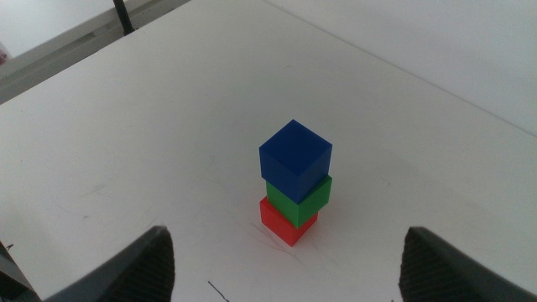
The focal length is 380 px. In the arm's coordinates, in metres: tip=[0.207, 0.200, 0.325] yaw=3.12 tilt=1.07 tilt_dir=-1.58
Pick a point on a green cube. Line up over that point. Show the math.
Green cube: pixel (299, 212)
Going straight down, the gripper lands: below the image
Error right in the image ~ 0.018 m
Error up in the image ~ 0.149 m
Image right, in the arm's axes = (cos(yaw), sin(yaw)) = (cos(3.12), sin(3.12)) = (-1.000, 0.022)
Image up, in the arm's axes = (-sin(yaw), cos(yaw)) = (-0.022, -1.000)
Move = error right * image right + error up * image up = 0.018 * (-1.000, 0.022) + 0.149 * (-0.022, -1.000) = (-0.021, -0.149) m
Target = tip + move = (0.207, 0.200) + (-0.021, -0.149) = (0.186, 0.051) m
Length of the move = sqrt((-0.021)**2 + (-0.149)**2) = 0.150 m
Lined up before moving (within 0.02 m)? 0.150 >= 0.02, so no
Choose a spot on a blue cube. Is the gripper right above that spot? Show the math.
Blue cube: pixel (295, 153)
Going straight down, the gripper lands: below the image
Error right in the image ~ 0.012 m
Error up in the image ~ 0.168 m
Image right, in the arm's axes = (cos(yaw), sin(yaw)) = (cos(3.12), sin(3.12)) = (-1.000, 0.022)
Image up, in the arm's axes = (-sin(yaw), cos(yaw)) = (-0.022, -1.000)
Move = error right * image right + error up * image up = 0.012 * (-1.000, 0.022) + 0.168 * (-0.022, -1.000) = (-0.016, -0.168) m
Target = tip + move = (0.207, 0.200) + (-0.016, -0.168) = (0.191, 0.032) m
Length of the move = sqrt((-0.016)**2 + (-0.168)**2) = 0.169 m
Lined up (within 0.02 m)? 0.169 >= 0.02, so no
